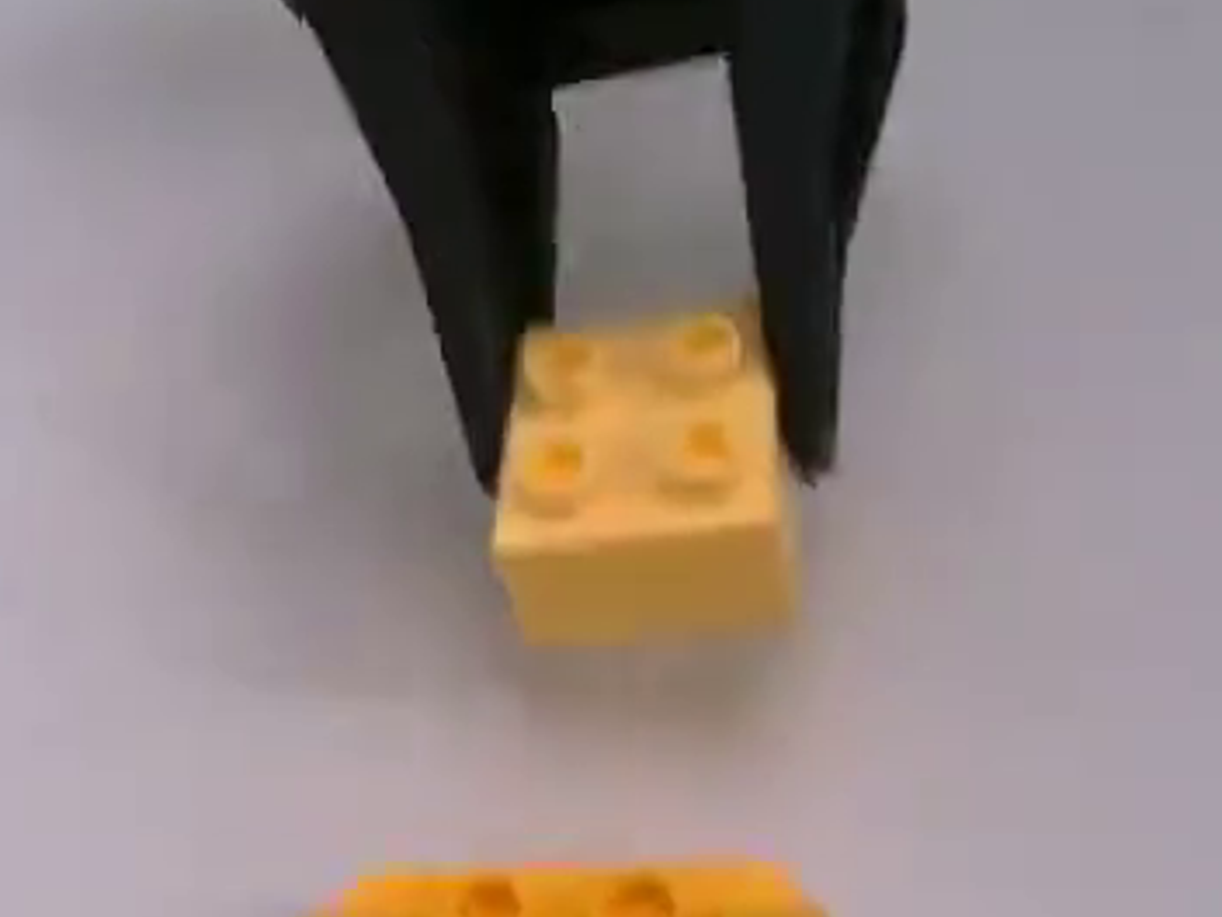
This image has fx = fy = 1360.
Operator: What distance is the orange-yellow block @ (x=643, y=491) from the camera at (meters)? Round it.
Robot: The orange-yellow block @ (x=643, y=491) sits about 0.15 m away.
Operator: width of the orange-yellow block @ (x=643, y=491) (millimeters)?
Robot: The orange-yellow block @ (x=643, y=491): about 32 mm.
